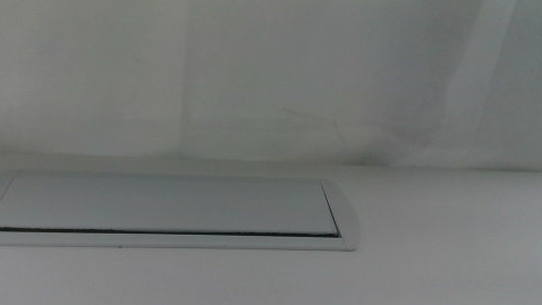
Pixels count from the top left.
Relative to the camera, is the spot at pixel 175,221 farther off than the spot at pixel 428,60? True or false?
false

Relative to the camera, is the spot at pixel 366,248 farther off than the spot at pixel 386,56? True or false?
false

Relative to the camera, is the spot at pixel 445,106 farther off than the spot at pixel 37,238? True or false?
true

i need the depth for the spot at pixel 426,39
~0.514 meters

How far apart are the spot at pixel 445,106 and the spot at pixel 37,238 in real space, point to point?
~0.419 meters

